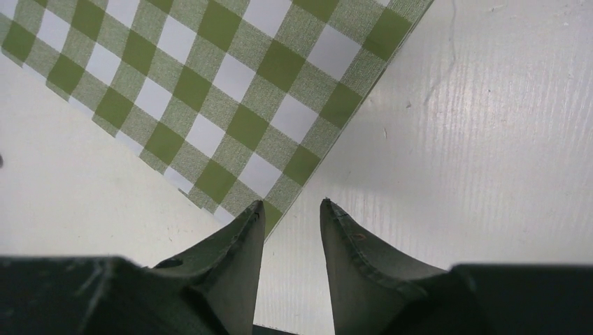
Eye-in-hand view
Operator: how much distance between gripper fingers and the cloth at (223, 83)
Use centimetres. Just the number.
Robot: 10.6
